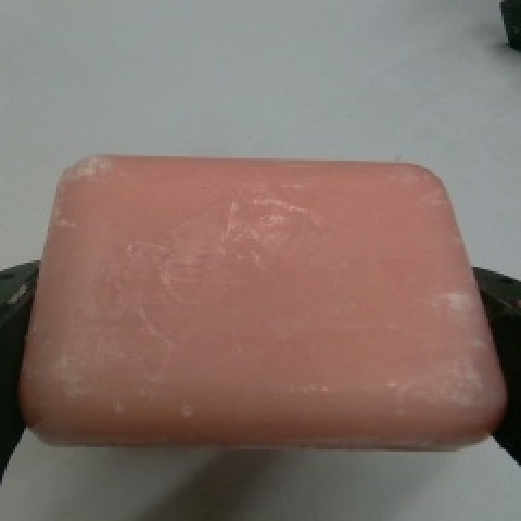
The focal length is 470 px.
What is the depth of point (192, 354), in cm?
7.1
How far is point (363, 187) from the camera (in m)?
0.09
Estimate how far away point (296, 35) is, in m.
0.21
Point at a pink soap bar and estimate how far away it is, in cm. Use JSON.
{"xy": [259, 315], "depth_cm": 7.4}
